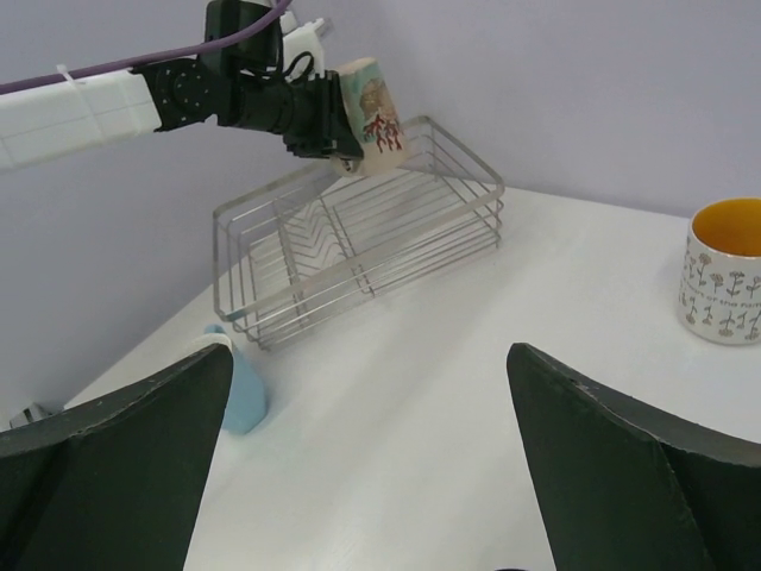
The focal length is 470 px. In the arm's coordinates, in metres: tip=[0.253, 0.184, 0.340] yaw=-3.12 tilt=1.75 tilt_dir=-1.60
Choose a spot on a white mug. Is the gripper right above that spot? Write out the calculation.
White mug: pixel (719, 290)
Going straight down, the gripper lands: below the picture
Gap right in the picture ~ 0.254 m
Gap up in the picture ~ 0.217 m
Picture right, in the arm's axes = (cos(yaw), sin(yaw)) = (cos(-3.12), sin(-3.12)) = (-1.000, -0.022)
Picture up, in the arm's axes = (-sin(yaw), cos(yaw)) = (0.022, -1.000)
Move = gap right * picture right + gap up * picture up = 0.254 * (-1.000, -0.022) + 0.217 * (0.022, -1.000) = (-0.249, -0.223) m
Target = tip + move = (0.253, 0.184) + (-0.249, -0.223) = (0.004, -0.039) m
Distance to move = sqrt((-0.249)**2 + (-0.223)**2) = 0.334 m
Lined up (within 0.02 m)? 0.334 >= 0.02, so no
